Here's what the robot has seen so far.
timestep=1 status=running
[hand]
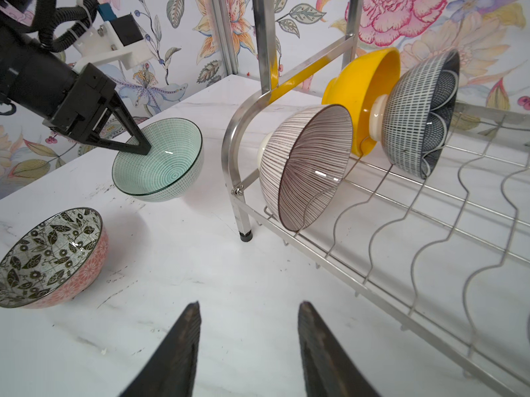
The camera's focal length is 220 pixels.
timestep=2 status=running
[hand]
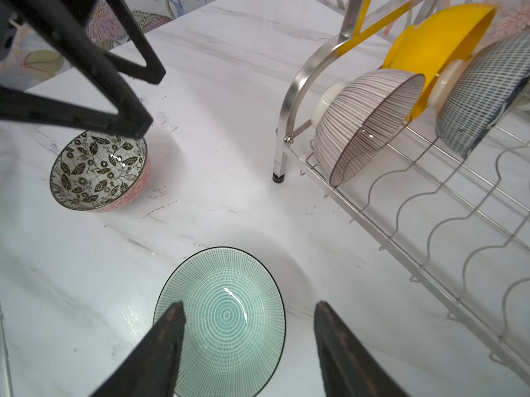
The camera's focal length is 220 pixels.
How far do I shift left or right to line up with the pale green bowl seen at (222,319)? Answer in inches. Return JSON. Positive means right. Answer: {"right_in": -0.9}
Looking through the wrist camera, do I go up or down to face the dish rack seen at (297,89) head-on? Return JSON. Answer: {"estimate": "up"}
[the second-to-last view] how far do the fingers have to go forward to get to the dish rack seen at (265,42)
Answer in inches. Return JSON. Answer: {"estimate_in": 6.0}
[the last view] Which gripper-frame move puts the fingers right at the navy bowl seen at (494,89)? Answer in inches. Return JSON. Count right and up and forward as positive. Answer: {"right_in": 8.3, "up_in": 2.9, "forward_in": 5.4}
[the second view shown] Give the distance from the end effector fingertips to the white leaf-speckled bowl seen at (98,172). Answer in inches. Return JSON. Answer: {"estimate_in": 12.2}
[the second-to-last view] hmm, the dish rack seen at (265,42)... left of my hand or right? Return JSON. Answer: {"estimate": "right"}
